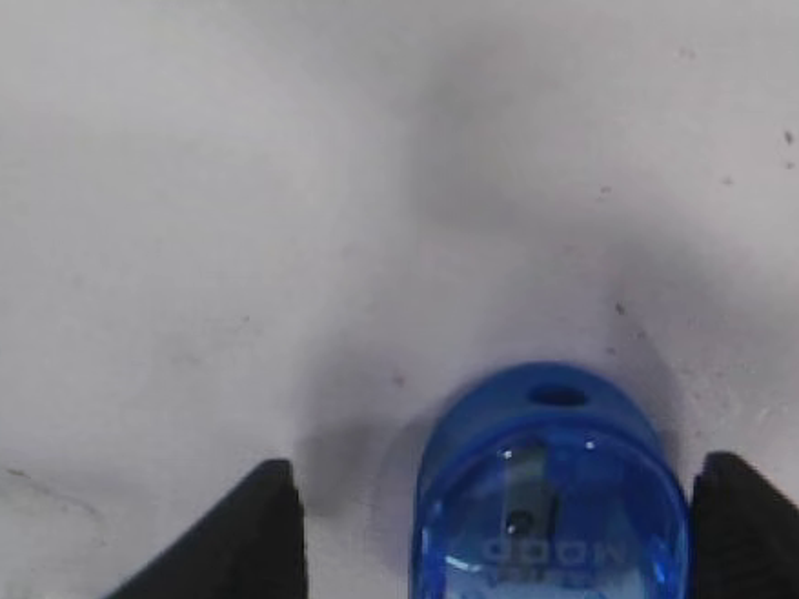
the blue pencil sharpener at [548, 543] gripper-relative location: right 0.3 in, down 0.1 in, back 0.4 in
